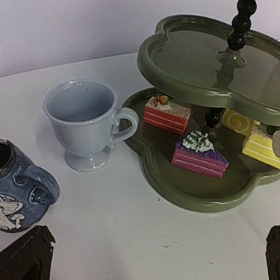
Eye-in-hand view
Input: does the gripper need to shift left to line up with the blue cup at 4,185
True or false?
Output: True.
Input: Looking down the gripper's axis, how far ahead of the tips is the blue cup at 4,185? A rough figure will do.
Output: 4 inches.
